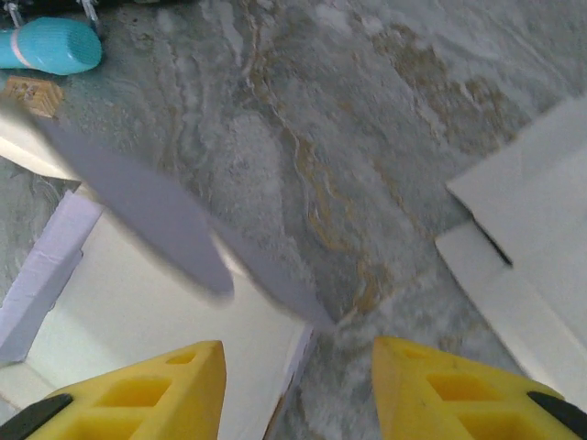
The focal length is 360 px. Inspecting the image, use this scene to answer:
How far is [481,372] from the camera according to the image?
0.233 feet

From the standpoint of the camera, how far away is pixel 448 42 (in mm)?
231

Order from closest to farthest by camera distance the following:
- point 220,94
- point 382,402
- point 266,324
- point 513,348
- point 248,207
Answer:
point 382,402
point 513,348
point 266,324
point 248,207
point 220,94

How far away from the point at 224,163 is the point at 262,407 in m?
0.162

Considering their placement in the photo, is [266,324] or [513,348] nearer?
[513,348]

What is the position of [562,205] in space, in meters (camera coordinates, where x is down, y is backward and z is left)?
(-0.007, -0.174, -0.132)

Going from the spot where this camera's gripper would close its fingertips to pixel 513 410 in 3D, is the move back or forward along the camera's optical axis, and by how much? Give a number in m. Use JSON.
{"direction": "back", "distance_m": 0.035}

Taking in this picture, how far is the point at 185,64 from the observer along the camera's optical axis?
296 mm

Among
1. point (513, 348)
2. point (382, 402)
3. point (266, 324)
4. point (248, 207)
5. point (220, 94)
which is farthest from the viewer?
point (220, 94)

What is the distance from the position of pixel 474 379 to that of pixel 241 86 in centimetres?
25.4

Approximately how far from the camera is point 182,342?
0.233 metres

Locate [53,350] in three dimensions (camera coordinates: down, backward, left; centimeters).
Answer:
(9.6, -26.2, 17.9)

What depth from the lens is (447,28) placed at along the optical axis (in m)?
0.234

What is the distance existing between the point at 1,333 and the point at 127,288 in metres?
0.090

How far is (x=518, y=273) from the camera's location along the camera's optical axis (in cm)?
17.5

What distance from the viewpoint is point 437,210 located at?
0.678 feet

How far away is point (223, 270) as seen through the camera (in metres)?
0.237

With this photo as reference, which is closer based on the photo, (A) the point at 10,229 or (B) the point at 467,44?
(B) the point at 467,44

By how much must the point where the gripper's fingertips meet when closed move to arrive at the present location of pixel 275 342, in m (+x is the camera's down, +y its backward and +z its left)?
(0.038, -0.122, 0.013)

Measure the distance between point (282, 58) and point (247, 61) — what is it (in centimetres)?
2.9

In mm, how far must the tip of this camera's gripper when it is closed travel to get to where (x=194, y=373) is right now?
30

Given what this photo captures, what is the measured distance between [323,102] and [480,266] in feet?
0.474

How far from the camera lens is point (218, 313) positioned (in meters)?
0.231

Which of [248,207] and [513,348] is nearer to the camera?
[513,348]

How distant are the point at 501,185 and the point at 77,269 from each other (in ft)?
0.974

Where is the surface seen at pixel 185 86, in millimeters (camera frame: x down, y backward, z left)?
(-109, -289, 88)

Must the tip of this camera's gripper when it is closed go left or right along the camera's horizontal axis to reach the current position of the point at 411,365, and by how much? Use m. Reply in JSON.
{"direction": "right", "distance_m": 0.023}
